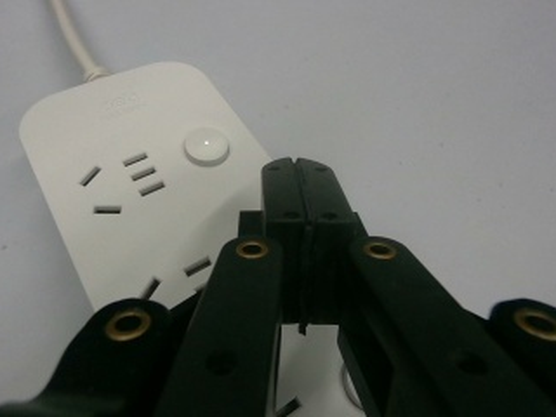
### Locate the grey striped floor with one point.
I don't see the grey striped floor anywhere in the frame.

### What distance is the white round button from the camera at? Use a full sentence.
The range from the camera to the white round button is 4.9 inches.

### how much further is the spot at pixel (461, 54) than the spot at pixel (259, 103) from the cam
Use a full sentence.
Along the optical axis, the spot at pixel (461, 54) is offset behind the spot at pixel (259, 103) by 1.7 inches.

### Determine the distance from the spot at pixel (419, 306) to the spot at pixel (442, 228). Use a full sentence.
Measured point to point, the spot at pixel (419, 306) and the spot at pixel (442, 228) are 4.3 inches apart.

